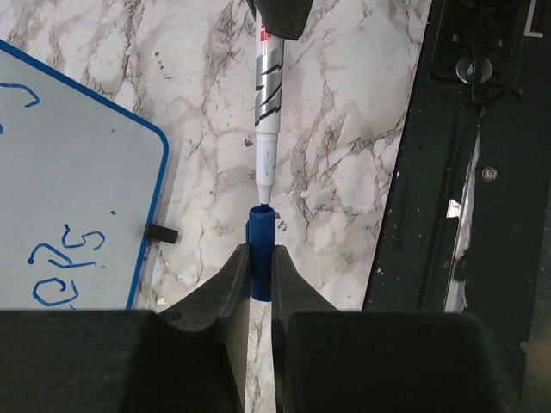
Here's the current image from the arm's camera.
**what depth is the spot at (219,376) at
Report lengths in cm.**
I'd say 7.1 cm.

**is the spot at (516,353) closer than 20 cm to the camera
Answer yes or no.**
no

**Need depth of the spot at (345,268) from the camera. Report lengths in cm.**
Close to 29.1 cm.

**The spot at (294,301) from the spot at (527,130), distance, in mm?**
It comes to 305 mm.

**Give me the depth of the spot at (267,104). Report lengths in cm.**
Its depth is about 12.2 cm.

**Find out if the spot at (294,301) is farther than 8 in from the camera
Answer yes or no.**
no

